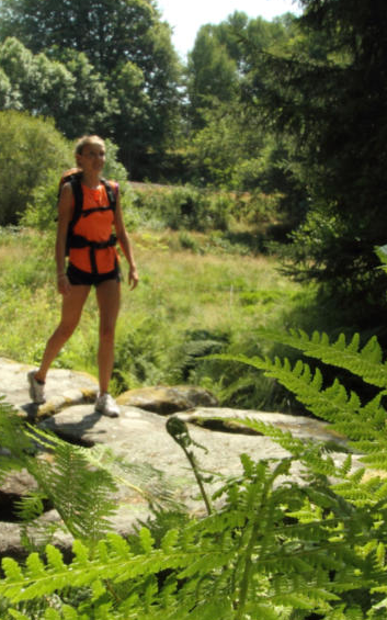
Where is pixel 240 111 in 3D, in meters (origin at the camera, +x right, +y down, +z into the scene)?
(0.67, -2.84, 10.20)

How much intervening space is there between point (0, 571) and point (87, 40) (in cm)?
6079

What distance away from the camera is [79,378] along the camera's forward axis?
617cm

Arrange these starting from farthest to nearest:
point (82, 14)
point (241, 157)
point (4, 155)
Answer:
point (82, 14)
point (241, 157)
point (4, 155)

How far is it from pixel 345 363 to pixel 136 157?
5542 cm

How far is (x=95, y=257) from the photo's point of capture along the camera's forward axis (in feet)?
16.6

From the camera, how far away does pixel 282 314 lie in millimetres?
10830

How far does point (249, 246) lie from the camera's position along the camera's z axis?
2857 cm

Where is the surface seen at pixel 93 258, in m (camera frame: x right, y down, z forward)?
(-0.73, -0.37, 5.07)

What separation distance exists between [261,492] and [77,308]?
15.6ft

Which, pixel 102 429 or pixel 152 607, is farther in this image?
pixel 102 429

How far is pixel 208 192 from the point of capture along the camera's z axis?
37.1 m

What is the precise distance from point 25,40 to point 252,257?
43.8 m

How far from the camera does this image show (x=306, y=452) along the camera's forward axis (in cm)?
47

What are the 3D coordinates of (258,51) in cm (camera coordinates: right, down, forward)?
(88, -353, 978)

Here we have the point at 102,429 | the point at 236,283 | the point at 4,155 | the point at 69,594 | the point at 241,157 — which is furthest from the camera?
the point at 241,157

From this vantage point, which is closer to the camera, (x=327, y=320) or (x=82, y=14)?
(x=327, y=320)

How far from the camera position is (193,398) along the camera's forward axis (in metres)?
6.72

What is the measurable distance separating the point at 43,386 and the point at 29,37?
58.9m

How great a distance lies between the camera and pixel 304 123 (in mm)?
9375

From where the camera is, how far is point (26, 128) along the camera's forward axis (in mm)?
27826

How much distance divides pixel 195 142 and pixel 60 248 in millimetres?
45800

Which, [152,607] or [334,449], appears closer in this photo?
[152,607]
